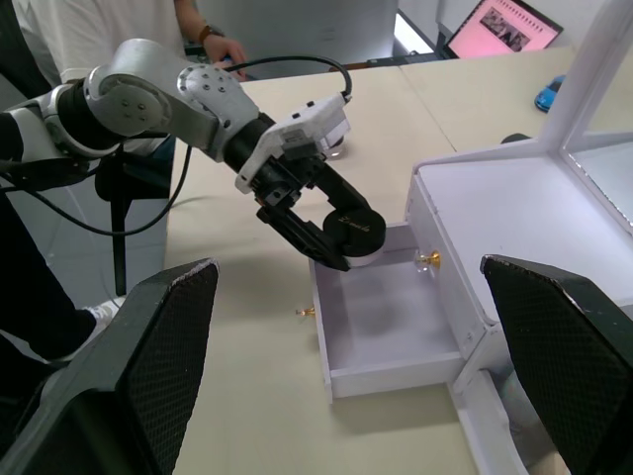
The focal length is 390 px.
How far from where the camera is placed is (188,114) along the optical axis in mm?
306

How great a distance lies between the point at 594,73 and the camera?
0.280 meters

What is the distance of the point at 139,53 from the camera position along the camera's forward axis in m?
0.294

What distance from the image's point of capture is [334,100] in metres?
0.288

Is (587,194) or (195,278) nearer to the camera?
(195,278)

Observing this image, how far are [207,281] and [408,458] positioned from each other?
0.961 feet

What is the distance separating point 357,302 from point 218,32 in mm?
918

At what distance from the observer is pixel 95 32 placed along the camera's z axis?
0.789m

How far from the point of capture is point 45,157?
1.081 feet

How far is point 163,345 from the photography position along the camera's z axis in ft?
0.223

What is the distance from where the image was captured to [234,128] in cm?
31.2

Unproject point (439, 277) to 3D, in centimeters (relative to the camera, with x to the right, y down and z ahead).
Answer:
(10.1, 3.5, 31.9)

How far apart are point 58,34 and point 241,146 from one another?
72.0cm

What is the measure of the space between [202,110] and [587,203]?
0.317 meters

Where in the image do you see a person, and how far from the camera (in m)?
[214, 41], 0.982 m

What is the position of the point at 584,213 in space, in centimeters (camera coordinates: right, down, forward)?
(21.3, -1.7, 30.7)

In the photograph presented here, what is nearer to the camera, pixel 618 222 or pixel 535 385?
pixel 535 385

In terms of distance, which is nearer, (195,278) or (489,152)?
(195,278)
